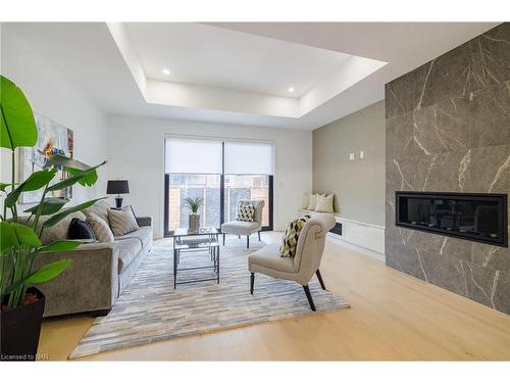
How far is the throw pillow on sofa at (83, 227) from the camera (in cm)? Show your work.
Edge pixels: (67, 234), (94, 233)
Actual size ≈ 26.2 cm
Size in pixels = √((94 - 67)² + (234 - 233)²) = 27 px
Focal length ≈ 240 px
Distance = focal length · actual size / size in pixels = 240 · 26.2 / 27 = 232.9 cm
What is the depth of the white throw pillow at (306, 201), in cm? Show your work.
Edge pixels: (306, 193), (304, 209)
Actual size ≈ 40.3 cm
Size in pixels = √((306 - 304)² + (209 - 193)²) = 16 px
Distance = focal length · actual size / size in pixels = 240 · 40.3 / 16 = 604.5 cm
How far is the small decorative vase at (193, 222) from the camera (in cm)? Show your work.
Edge pixels: (194, 212), (193, 233)
Actual size ≈ 30.3 cm
Size in pixels = √((194 - 193)² + (233 - 212)²) = 21 px
Distance = focal length · actual size / size in pixels = 240 · 30.3 / 21 = 346.3 cm
